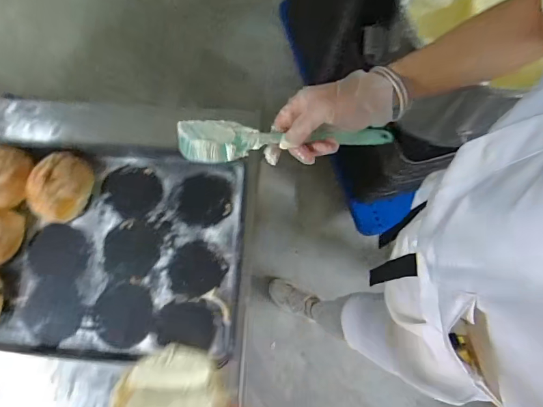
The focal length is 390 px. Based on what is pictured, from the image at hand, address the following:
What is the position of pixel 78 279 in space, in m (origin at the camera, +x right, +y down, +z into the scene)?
(-0.366, 0.144, 0.712)

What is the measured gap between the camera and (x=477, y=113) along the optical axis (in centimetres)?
78.4

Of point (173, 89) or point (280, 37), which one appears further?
point (280, 37)

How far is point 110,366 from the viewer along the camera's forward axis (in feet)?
2.177

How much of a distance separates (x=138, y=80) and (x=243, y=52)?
553 mm

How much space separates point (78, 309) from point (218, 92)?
1087 millimetres

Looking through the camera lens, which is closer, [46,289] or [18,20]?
[46,289]

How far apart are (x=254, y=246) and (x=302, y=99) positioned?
39.85 inches

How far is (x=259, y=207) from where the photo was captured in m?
1.376

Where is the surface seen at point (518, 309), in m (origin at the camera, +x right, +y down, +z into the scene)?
(0.173, 0.075, 0.286)

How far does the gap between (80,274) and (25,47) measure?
1.526m

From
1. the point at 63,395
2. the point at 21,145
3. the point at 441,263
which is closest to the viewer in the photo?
the point at 441,263

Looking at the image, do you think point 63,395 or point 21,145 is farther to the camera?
point 21,145

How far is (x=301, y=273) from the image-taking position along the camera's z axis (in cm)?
141.3

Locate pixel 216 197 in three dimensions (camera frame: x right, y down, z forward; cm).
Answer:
(-10.9, -1.1, 75.0)

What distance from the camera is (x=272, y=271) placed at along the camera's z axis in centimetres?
141.4

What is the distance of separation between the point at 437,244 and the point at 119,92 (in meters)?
1.435

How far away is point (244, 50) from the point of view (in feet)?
5.978

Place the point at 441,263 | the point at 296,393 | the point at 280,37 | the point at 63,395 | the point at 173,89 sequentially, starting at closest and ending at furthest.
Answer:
1. the point at 441,263
2. the point at 63,395
3. the point at 296,393
4. the point at 173,89
5. the point at 280,37

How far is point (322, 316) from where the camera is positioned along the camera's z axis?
1182 millimetres

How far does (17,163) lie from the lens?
70.5 centimetres

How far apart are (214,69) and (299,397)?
4.223 feet

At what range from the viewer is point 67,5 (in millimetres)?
1706
